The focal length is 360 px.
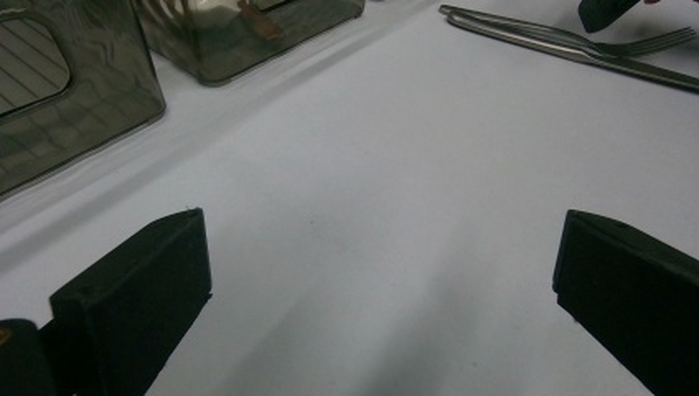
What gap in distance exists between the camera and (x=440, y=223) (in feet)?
0.532

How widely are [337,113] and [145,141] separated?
0.098 metres

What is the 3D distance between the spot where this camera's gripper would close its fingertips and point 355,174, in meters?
0.064

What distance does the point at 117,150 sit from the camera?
165mm

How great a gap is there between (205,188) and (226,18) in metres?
0.090

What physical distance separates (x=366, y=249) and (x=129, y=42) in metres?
0.131

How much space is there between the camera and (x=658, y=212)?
0.185m

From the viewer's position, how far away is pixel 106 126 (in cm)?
15.9

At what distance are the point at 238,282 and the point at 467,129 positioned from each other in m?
0.150

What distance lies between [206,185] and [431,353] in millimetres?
115

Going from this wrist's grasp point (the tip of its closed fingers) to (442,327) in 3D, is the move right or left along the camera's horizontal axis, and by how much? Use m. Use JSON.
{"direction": "right", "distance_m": 0.025}

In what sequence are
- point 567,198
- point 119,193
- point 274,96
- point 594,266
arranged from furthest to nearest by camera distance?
point 274,96, point 567,198, point 119,193, point 594,266

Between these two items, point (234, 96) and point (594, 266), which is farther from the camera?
point (234, 96)

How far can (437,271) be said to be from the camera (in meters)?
0.147

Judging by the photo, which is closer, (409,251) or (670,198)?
(409,251)

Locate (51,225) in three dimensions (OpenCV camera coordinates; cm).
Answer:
(-11.6, 1.1, 13.9)

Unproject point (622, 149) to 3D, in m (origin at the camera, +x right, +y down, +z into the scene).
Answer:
(0.165, -0.029, 0.214)

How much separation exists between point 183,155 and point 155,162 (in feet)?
0.040

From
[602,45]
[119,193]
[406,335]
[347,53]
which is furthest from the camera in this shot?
[602,45]

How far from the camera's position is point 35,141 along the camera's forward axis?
139 mm

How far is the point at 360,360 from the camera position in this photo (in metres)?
0.122

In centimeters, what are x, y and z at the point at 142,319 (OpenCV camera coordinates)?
(-3.6, 2.1, 6.1)

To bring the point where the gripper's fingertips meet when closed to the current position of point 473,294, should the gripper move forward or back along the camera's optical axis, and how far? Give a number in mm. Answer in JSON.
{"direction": "forward", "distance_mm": 29}

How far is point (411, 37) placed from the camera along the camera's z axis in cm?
26.7

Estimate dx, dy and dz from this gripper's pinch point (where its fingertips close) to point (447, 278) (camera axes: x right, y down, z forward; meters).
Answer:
(0.030, 0.025, 0.032)

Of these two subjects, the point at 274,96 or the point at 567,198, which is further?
the point at 274,96

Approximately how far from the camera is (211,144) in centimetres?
17.5
